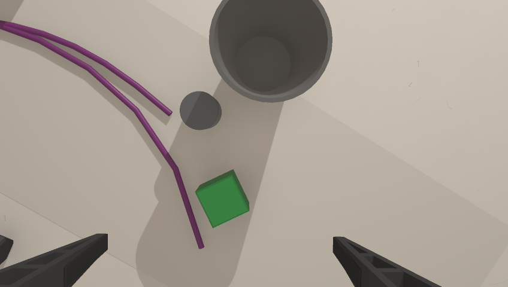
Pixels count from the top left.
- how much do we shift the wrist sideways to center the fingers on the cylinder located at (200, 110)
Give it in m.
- In the left-right direction, the cylinder located at (200, 110) is displaced from the claw by 0.024 metres to the left.
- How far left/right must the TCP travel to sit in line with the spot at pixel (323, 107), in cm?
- Seen from the wrist camera, the spot at pixel (323, 107) is offset from the fingertips by 8.2 centimetres to the right.
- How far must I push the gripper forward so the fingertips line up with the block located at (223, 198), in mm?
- The block located at (223, 198) lies ahead of the gripper tips, along the gripper axis, by 108 millimetres.
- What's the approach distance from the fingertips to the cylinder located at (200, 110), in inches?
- The axial distance from the jaws to the cylinder located at (200, 110) is 4.1 inches.
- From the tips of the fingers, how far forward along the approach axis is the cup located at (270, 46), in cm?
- Counting only the direction the gripper points, the cup located at (270, 46) is ahead of the jaw tips by 13.7 centimetres.
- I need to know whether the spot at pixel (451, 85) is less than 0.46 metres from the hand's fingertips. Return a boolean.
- True
